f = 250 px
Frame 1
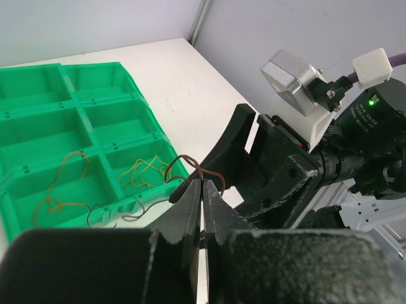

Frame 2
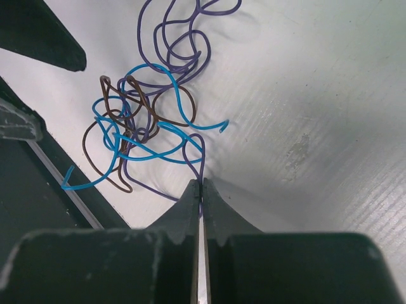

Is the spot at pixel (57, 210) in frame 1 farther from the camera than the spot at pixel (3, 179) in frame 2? Yes.
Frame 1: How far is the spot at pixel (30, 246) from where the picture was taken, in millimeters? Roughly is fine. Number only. 32
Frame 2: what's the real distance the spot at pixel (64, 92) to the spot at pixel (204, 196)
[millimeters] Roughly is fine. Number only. 190
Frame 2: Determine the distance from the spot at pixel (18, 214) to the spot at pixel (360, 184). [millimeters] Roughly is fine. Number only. 302
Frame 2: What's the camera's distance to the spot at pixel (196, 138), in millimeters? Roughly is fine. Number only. 162
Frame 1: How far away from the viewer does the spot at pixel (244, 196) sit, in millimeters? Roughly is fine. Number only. 275
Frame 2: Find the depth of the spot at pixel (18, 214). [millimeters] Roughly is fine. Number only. 252
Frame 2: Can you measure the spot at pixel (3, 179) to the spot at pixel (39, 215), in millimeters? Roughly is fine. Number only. 74
